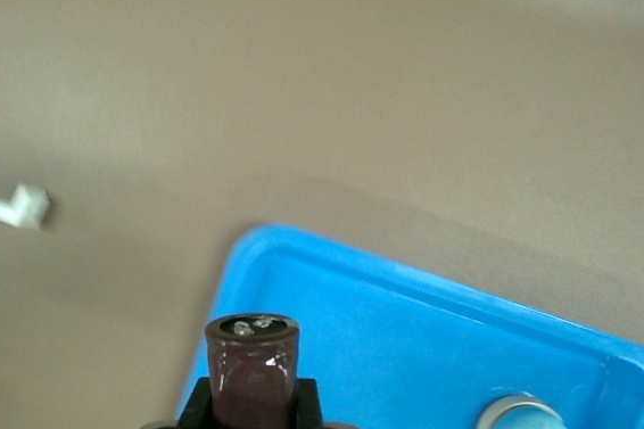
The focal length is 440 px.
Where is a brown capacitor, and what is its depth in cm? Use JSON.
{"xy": [253, 346], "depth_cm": 12.5}
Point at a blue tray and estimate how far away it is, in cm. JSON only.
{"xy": [410, 349], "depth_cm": 34.4}
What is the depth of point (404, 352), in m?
0.345
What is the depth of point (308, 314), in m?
0.345
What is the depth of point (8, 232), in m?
0.348
